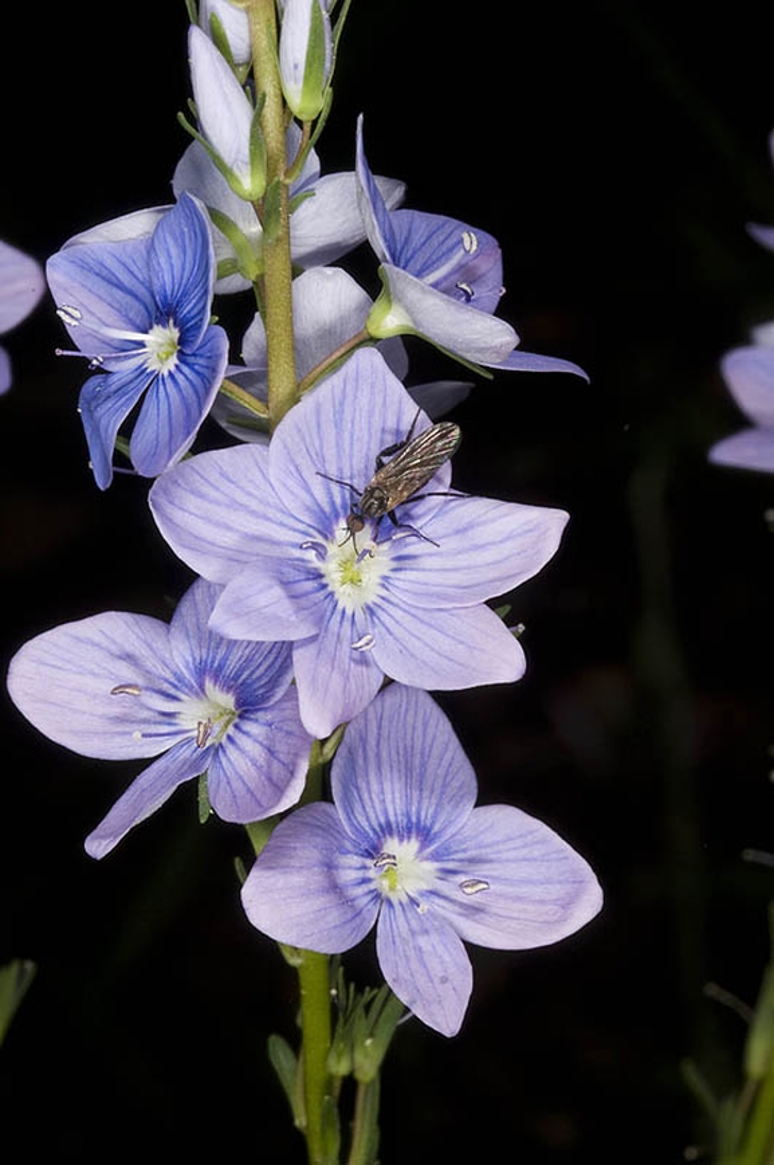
How far apart are the blue flower near <350, 575> and the flower bud near <226, 118> in real space, point to point, in centimeters? Tell me briefly. -> Straight line: 1.5 cm.
How far away does the purple flower petal near <484, 546> sit from the point where this was shot, in centimeters? Tell me briefly. -> Looks like 8.1 cm.
What's the z-distance of the fly from the camera, in centimeters? Tell me briefly. -> About 7.9 cm.
Find the depth of the blue flower near <350, 575>. Answer in centimeters. Tell me briefly. -> 8.3 cm, roughly.
I'm checking: the flower bud near <226, 118> further than 5 cm from the camera? (Y/N) -> Y
